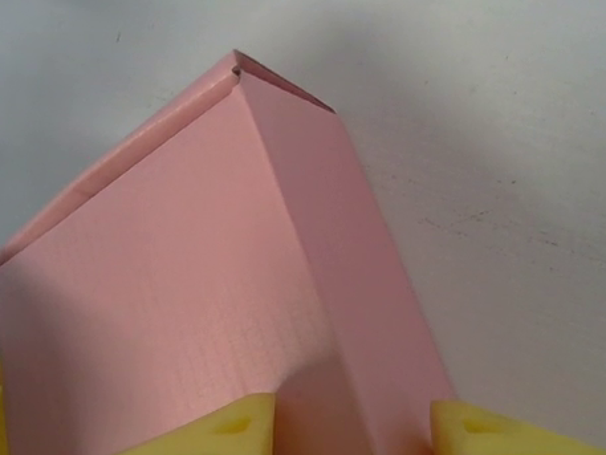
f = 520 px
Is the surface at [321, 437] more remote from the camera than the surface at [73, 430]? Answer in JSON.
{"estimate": false}
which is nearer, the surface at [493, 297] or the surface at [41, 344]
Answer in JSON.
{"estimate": "surface at [493, 297]"}
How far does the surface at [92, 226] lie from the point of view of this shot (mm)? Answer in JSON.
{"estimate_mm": 122}
